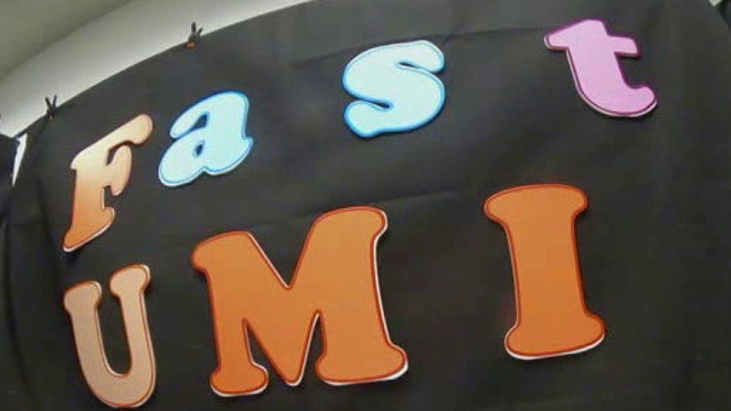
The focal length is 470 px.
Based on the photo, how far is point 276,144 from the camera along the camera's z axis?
871mm

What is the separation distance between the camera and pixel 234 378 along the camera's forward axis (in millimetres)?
731

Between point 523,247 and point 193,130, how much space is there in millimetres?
730

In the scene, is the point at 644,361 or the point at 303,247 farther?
the point at 303,247

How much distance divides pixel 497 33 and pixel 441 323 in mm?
653

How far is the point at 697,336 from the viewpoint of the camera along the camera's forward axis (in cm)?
57.9

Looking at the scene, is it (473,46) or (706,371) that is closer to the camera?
(706,371)

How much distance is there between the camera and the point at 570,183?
28.13 inches

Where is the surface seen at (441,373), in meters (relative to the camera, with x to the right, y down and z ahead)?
(0.114, 0.293, 0.653)

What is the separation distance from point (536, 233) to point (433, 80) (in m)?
0.382

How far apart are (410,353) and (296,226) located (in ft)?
1.036

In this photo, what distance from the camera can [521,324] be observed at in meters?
0.646

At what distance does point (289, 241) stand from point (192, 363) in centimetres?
31.6

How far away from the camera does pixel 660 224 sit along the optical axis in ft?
2.177

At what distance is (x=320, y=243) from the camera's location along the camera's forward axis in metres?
0.768

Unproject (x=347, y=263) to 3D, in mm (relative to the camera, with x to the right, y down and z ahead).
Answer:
(-29, 106, 746)

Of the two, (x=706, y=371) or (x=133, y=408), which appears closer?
(x=706, y=371)

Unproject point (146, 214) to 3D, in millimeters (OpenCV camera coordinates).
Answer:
(-473, -13, 913)

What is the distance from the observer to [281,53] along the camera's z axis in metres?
0.948

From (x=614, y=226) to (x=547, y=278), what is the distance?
161 mm

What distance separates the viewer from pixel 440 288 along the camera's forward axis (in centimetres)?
69.9
